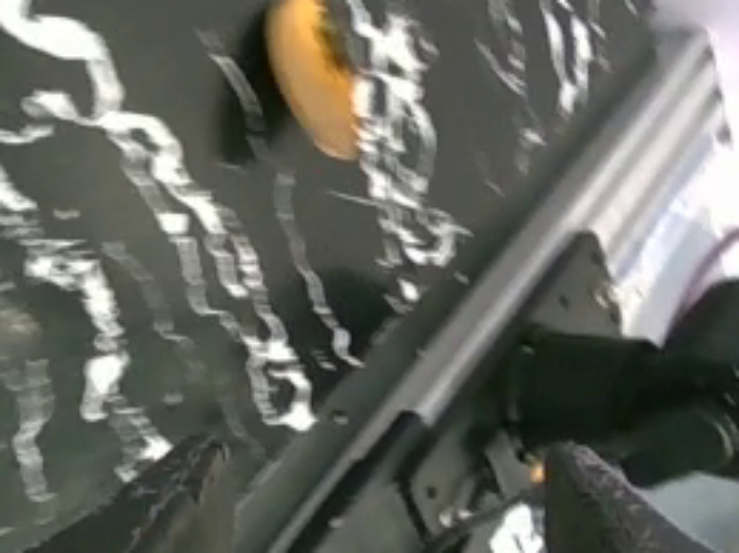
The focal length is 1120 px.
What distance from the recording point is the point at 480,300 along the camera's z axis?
529mm

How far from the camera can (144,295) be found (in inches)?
14.67

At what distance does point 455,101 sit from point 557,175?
101mm

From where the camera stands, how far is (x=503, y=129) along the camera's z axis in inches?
21.40

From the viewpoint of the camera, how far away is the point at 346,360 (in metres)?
0.455

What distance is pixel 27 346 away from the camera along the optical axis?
338 millimetres

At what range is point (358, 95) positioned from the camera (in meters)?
0.457

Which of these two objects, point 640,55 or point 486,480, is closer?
point 486,480

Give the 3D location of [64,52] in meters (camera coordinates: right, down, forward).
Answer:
(-0.093, -0.068, 0.348)

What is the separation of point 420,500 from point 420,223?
0.397ft

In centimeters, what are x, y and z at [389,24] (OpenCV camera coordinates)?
(0.9, -10.5, 47.1)

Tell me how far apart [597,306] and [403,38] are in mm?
200

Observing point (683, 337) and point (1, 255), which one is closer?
point (1, 255)

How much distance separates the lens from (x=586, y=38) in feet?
1.989

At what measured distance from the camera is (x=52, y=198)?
0.345 metres

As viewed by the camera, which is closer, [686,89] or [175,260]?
[175,260]

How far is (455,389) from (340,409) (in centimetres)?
6.8
